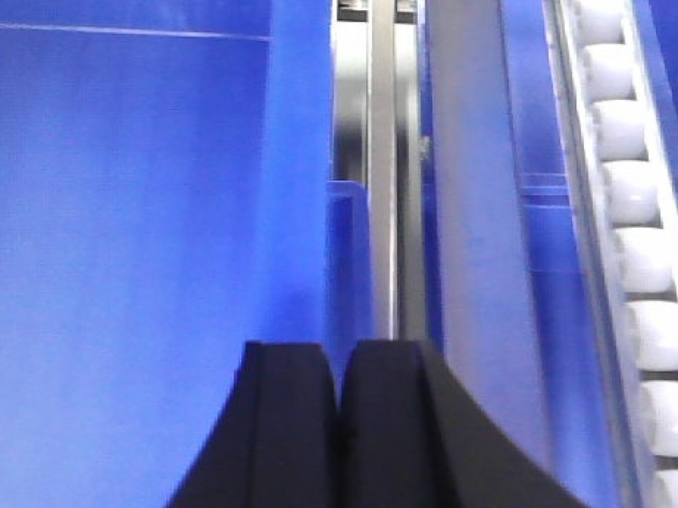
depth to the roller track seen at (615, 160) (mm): 358
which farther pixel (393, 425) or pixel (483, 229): pixel (483, 229)
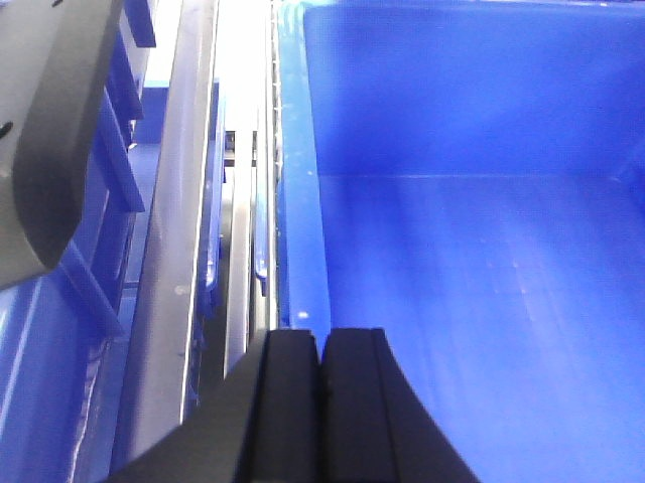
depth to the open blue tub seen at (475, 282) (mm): 390
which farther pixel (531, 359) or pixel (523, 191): pixel (523, 191)
